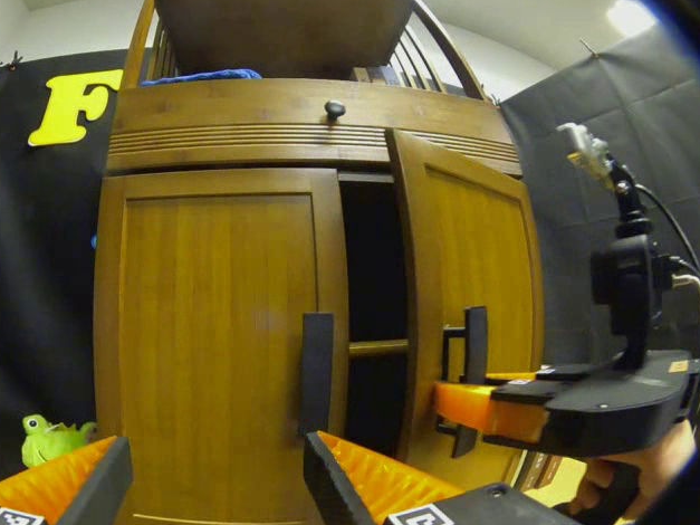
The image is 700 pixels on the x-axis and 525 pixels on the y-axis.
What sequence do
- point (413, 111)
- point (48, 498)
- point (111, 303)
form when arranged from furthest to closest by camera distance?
point (413, 111) > point (111, 303) > point (48, 498)

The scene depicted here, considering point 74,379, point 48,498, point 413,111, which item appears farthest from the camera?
point 74,379

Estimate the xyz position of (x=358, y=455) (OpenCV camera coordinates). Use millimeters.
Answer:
(11, 84, 124)

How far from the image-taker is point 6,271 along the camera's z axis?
583 millimetres

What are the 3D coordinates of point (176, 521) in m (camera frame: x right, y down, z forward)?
(-0.176, 0.381, 0.306)

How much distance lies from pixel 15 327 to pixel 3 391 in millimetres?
215

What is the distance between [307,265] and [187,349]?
16.9 centimetres

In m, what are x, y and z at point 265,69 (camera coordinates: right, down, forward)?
(-0.184, -0.613, 0.853)

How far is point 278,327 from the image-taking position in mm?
373

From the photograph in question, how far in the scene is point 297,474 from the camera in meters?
0.36

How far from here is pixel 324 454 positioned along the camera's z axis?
125mm

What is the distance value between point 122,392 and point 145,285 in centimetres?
14.4

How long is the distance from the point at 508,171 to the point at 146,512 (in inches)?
28.75

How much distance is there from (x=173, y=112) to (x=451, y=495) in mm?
499

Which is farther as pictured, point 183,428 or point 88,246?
point 88,246

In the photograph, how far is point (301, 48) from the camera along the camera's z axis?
785 millimetres

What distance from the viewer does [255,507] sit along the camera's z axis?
337mm

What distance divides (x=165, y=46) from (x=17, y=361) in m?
0.98

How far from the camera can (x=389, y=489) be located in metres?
0.10

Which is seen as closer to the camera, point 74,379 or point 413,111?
point 413,111

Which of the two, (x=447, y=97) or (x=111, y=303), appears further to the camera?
(x=447, y=97)

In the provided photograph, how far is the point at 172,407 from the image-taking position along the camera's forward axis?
327 millimetres

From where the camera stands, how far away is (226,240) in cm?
37.2
